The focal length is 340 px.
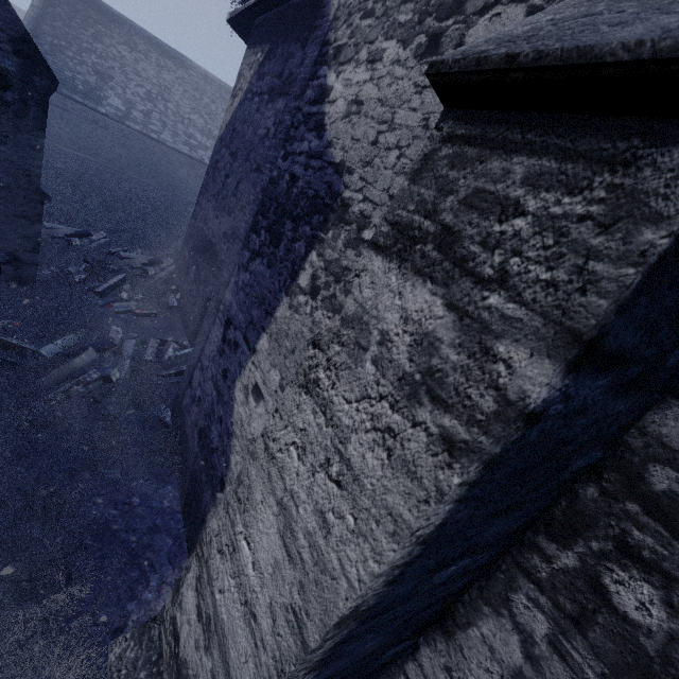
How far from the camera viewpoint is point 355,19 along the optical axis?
10.8ft

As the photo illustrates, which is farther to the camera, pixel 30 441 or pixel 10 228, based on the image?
pixel 10 228

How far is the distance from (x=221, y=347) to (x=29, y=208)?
4907mm

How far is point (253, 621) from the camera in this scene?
3.45 feet

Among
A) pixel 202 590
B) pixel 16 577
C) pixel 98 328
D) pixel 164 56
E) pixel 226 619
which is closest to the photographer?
pixel 226 619

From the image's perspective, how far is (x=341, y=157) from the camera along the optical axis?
10.0 ft

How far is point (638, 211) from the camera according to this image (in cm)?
54

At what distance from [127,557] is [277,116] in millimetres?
6982

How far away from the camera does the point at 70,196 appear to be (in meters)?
13.1

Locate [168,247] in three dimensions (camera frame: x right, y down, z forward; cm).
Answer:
(-646, -346, 1280)

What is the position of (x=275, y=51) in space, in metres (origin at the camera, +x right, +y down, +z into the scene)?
(-1.29, -5.78, 6.82)

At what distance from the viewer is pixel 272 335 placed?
11.4 feet

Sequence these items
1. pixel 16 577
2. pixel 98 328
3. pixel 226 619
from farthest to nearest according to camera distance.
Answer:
pixel 98 328
pixel 16 577
pixel 226 619

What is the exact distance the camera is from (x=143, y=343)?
710 cm

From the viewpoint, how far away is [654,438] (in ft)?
3.87

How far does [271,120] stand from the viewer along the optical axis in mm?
6344

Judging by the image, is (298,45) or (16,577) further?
(298,45)

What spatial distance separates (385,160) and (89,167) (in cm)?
2193

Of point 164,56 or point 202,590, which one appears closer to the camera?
point 202,590

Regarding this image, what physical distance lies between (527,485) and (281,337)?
2.63 m

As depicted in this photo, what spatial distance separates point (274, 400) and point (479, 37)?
120 inches

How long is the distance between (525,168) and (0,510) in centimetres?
516

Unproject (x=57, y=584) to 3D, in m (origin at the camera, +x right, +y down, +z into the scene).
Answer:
(-2.63, 2.28, 3.17)
